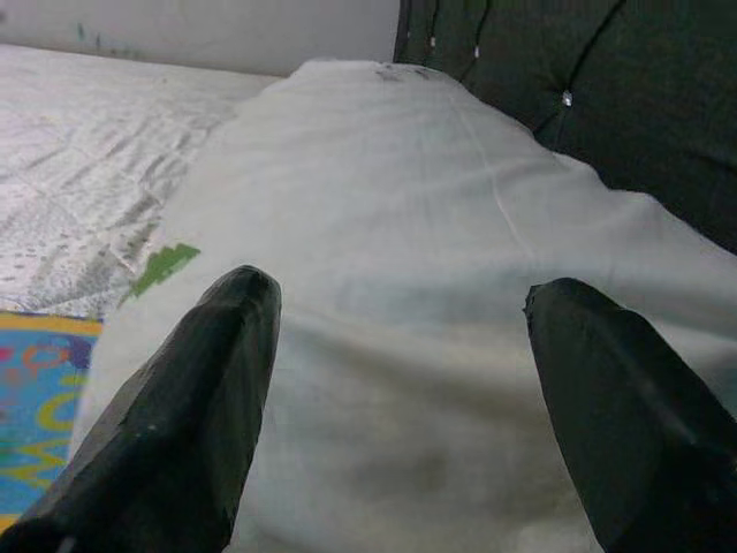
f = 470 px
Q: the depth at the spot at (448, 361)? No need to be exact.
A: 0.17m
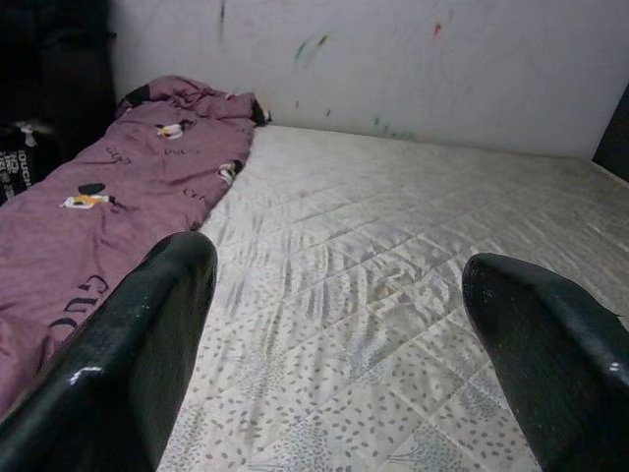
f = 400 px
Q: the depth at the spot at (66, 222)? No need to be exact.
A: 0.78m
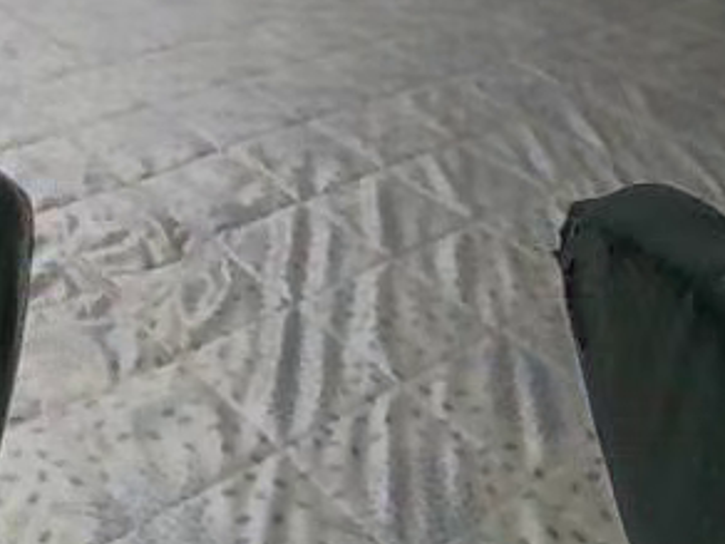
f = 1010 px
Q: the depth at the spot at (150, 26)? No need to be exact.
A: 1.05m
